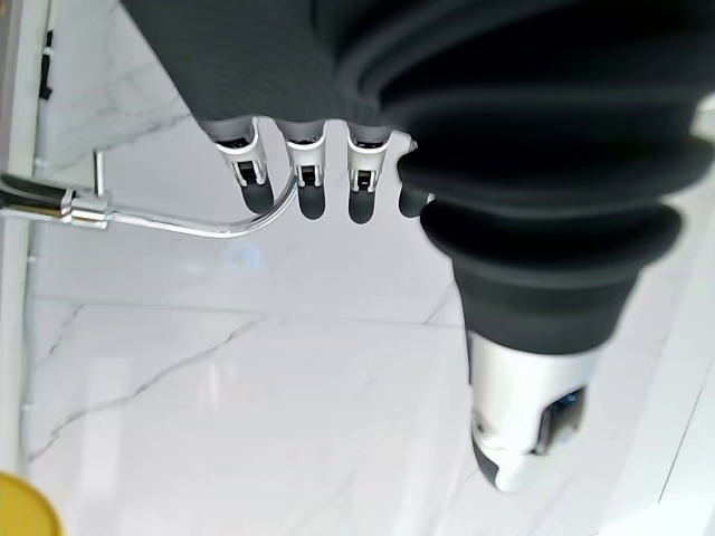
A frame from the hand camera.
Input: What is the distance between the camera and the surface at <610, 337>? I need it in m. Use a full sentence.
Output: Relative to the camera, the surface at <610, 337> sits at a depth of 0.07 metres.
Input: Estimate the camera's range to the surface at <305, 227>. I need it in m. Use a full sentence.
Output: From where the picture was taken, the surface at <305, 227> is about 0.60 metres away.
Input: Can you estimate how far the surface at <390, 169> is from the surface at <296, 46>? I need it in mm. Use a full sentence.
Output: The actual distance between the surface at <296, 46> and the surface at <390, 169> is close to 609 millimetres.
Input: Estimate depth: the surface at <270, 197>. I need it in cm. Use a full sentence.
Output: From where the picture was taken, the surface at <270, 197> is about 15 centimetres away.
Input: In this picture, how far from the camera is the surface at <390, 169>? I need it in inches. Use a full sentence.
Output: The surface at <390, 169> has a depth from the camera of 25 inches.
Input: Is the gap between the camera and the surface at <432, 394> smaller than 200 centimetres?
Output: Yep.
